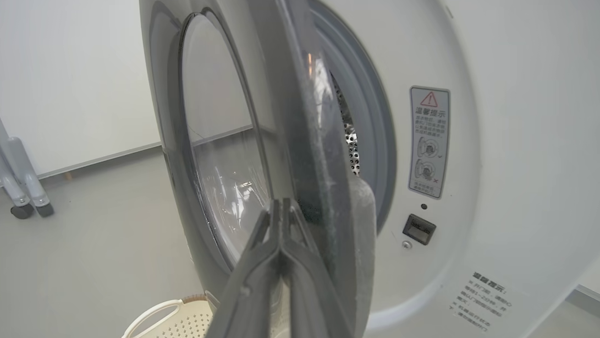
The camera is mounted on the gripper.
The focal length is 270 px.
**What is the range offset of point (379,107) behind point (573,168)?**
Around 7.2 cm, I think.

**Give me the depth of point (574,150).**
It's roughly 13.7 cm from the lens.

**Tell me by how much point (382,131) is farther from the camera than point (497,208).**
That's about 4.8 cm.

**What's the camera-distance offset of point (32,42) beyond point (473,211)?**
Roughly 57.9 cm.

**Calculate the distance from point (379,107) to point (32,42).**
They're about 110.0 cm apart.

**Calculate the distance from point (573,168) to point (382,131).**
Straight line: 10.9 cm.

**In three-dimensional space, how far apart are point (574,150) and point (473,211)?**
I'd say 6.4 cm.

